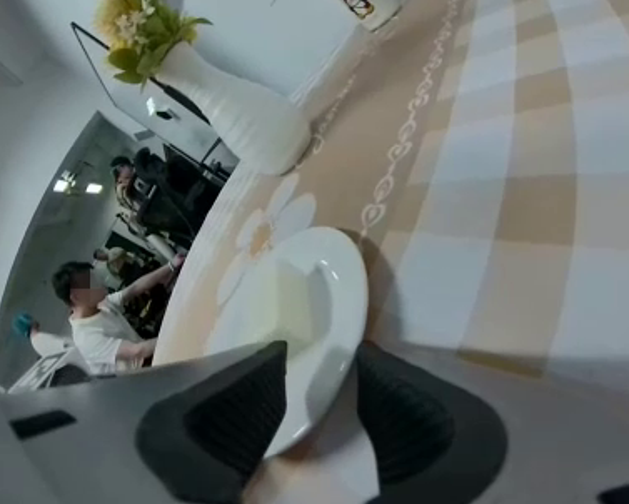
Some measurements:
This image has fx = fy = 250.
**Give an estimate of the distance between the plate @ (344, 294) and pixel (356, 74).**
32.3 cm

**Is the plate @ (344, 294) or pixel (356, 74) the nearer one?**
The plate @ (344, 294)

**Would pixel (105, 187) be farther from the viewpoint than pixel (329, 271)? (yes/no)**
Yes

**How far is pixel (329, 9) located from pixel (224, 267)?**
76.6 cm

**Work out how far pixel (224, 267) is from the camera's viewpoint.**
32.7 cm

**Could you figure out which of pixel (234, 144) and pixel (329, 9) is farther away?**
Pixel (329, 9)

